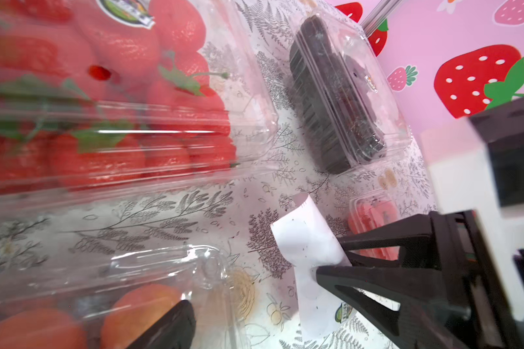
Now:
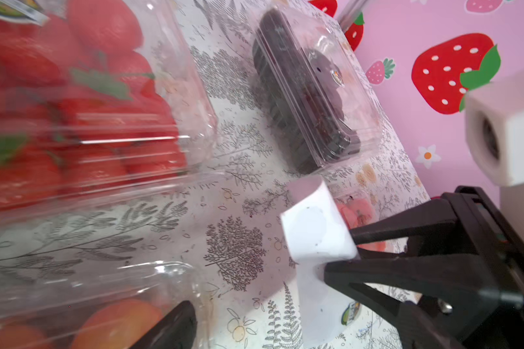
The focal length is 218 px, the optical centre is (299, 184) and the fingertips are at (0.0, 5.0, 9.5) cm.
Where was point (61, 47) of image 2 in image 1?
[149, 47]
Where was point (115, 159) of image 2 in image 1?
[183, 148]
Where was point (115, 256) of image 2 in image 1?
[175, 236]
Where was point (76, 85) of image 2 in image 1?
[159, 80]
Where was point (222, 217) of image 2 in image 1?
[262, 208]
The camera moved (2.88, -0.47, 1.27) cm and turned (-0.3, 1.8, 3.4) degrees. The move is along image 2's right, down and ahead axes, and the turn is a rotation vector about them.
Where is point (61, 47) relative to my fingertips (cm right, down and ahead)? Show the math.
In image 1: (149, 47)
Lens distortion: small
Without the rotation = (149, 47) rotated by (0.3, -1.8, -3.4) degrees = (130, 52)
Disparity in x = 130 - 61 = 69 px
Pixels from centre = 130 - 299 = -169 px
Depth = (focal length * move right - pixels from centre * move ahead) / disparity = (218 * 2.88 - (-169) * 1.27) / 69 = (627.84 - (-214.63)) / 69 = 842.47 / 69 = 12.2 cm
Right of the camera ≈ -13.3 cm
Down from the camera ≈ -7.2 cm
From the fingertips = (right, down, depth) - fingertips = (-13.3, -7.2, 12.2) - (0.0, 5.0, 9.5) = (-13.3, -12.2, 2.7) cm
Between the fingers? no
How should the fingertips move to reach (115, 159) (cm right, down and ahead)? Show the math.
In image 1: (183, 148)
Lens distortion: small
Without the rotation = (183, 148) rotated by (0.3, -1.8, -3.4) degrees = (172, 153)
Disparity in x = 172 - 115 = 57 px
Pixels from centre = 172 - 299 = -127 px
Depth = (focal length * move right - pixels from centre * move ahead) / disparity = (218 * 2.88 - (-127) * 1.27) / 57 = (627.84 - (-161.29)) / 57 = 789.13 / 57 = 13.8 cm
Right of the camera = (x - centre x) * depth / focal length = (115 - 299) * 13.8 / 218 = -11.6 cm
Down from the camera = (y - centre y) * depth / focal length = (159 - 184) * 13.8 / 218 = -1.6 cm
From the fingertips = (right, down, depth) - fingertips = (-11.6, -1.6, 13.8) - (0.0, 5.0, 9.5) = (-11.6, -6.6, 4.3) cm
Between the fingers? no
